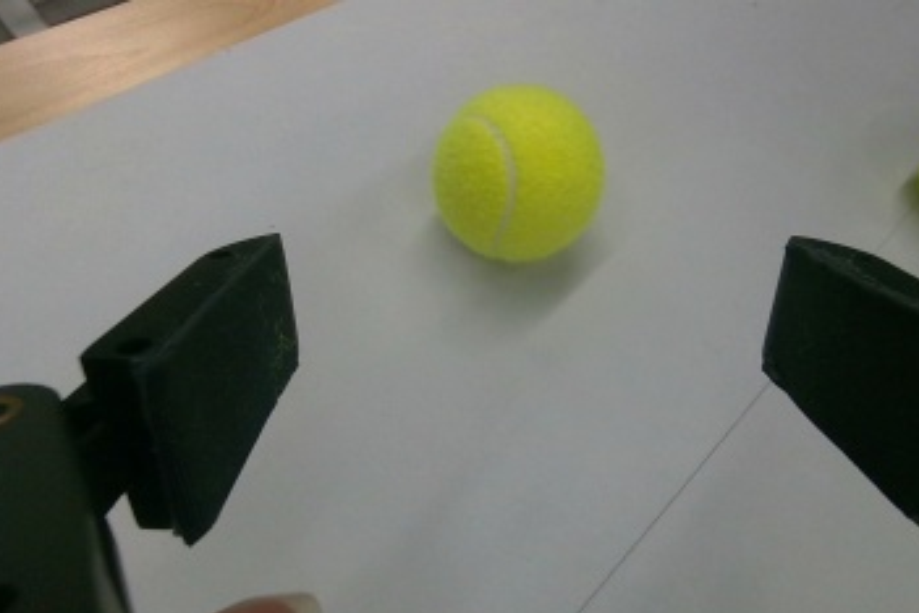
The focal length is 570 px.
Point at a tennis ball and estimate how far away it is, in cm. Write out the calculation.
Position in the image: (519, 153)
Opposite edges: (518, 87), (518, 260)
Size in the image = 260 - 87 = 173 px
Actual size ~ 6.1 cm
Depth = focal length * actual size / size in the image = 570 * 6.1 / 173 = 20.1 cm
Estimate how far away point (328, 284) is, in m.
0.22
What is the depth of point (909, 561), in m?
0.19
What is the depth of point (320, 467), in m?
0.19
